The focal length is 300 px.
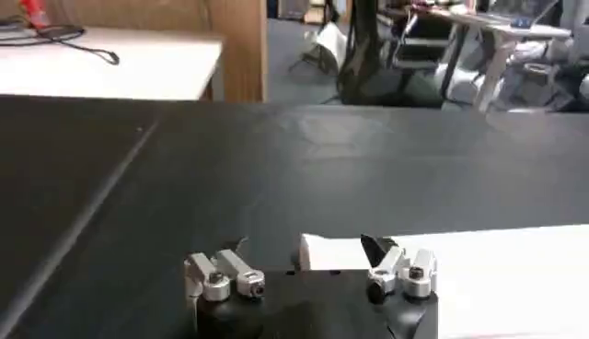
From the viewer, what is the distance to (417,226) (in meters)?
0.315

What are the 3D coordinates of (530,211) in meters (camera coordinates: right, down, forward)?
(0.269, 0.047, 0.340)

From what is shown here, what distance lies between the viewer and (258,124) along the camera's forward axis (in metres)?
0.485

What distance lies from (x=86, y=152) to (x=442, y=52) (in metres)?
3.982

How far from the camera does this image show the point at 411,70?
1.405m

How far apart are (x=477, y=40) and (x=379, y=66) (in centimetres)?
203.8

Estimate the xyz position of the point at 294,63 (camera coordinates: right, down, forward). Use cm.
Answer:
(2.0, -123.9, 353.4)

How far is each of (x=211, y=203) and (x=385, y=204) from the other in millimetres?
192

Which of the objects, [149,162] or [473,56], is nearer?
[149,162]

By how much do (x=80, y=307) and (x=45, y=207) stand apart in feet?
0.463

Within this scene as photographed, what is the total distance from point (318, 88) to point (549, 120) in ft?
8.108

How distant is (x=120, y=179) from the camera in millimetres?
356

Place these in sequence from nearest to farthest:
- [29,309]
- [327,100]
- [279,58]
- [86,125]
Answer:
[29,309] < [86,125] < [327,100] < [279,58]

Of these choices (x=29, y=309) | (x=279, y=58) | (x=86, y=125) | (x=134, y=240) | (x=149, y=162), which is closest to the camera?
(x=29, y=309)

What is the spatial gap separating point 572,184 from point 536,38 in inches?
56.64

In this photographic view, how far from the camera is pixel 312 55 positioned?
12.228 feet

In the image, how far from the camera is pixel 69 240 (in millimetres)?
278

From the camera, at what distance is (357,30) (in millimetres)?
1647

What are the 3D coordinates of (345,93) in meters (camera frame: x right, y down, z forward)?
(0.298, -0.426, 1.702)

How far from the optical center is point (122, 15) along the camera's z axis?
1.118 m

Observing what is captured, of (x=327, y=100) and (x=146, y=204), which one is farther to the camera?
(x=327, y=100)

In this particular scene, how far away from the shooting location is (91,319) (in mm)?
221
